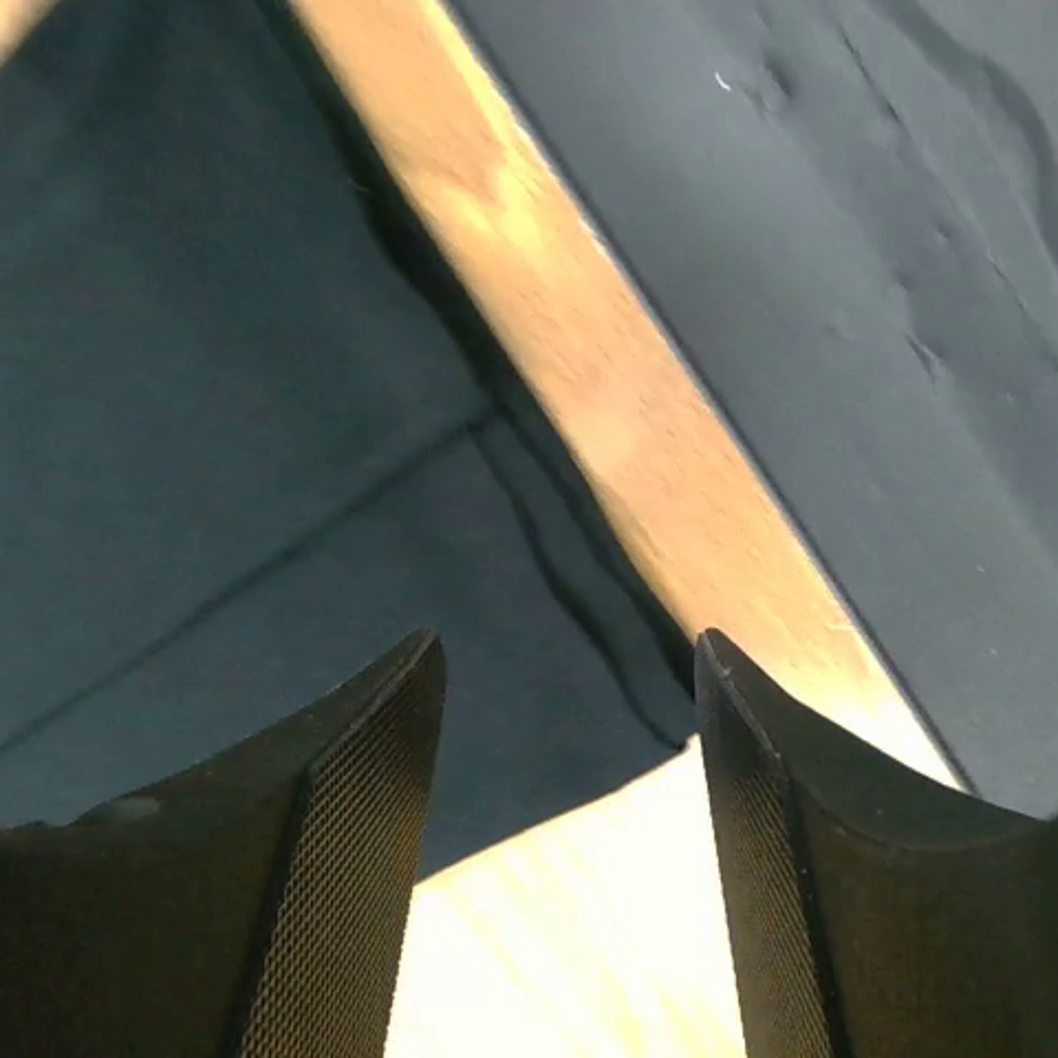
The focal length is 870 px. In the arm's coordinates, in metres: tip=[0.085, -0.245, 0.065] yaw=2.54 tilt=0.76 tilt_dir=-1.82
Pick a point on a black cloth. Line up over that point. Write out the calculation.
Black cloth: pixel (206, 461)
Spot straight below the gripper: (653, 566)
Gap right in the image ≈ -0.123 m
Gap up in the image ≈ 0.024 m
Image right, in the arm's axes = (cos(yaw), sin(yaw)) = (cos(2.54), sin(2.54)) = (-0.824, 0.566)
Image up, in the arm's axes = (-sin(yaw), cos(yaw)) = (-0.566, -0.824)
Move = gap right · image right + gap up · image up = -0.123 · (-0.824, 0.566) + 0.024 · (-0.566, -0.824) = (0.088, -0.089) m
Goal = tip + move = (0.085, -0.245) + (0.088, -0.089) = (0.173, -0.334) m
Length of the move = √(0.088² + (-0.089)²) = 0.125 m
Lined up to begin with (within 0.02 m)? 0.125 ≥ 0.02, so no
